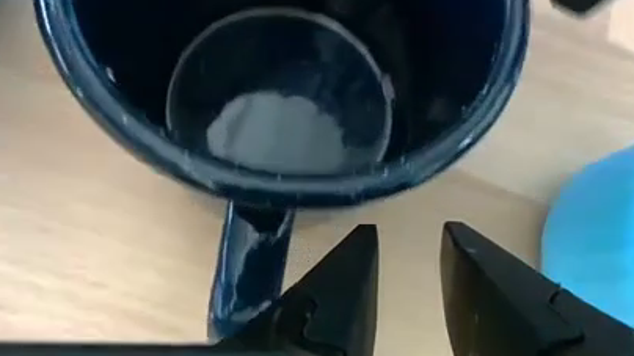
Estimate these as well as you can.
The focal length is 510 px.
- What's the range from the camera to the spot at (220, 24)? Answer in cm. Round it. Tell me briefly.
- The spot at (220, 24) is at a depth of 18 cm.
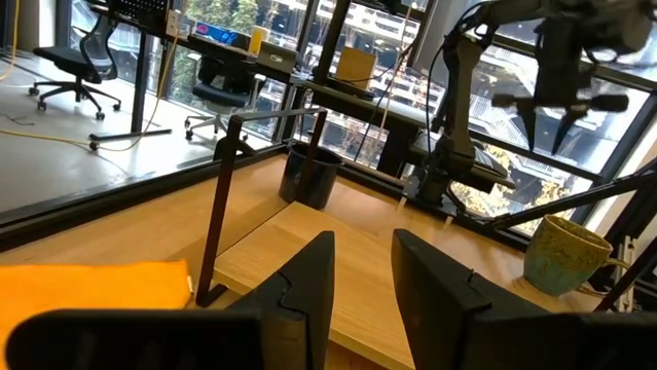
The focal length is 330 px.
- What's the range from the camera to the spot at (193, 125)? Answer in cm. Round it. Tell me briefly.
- The spot at (193, 125) is at a depth of 326 cm.
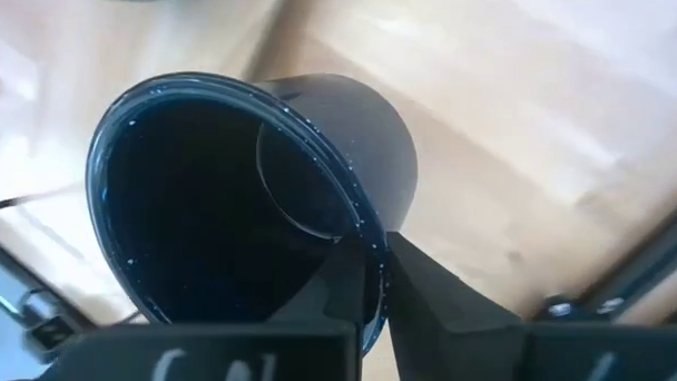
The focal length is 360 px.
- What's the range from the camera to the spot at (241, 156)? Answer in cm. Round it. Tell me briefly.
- The spot at (241, 156) is at a depth of 17 cm.
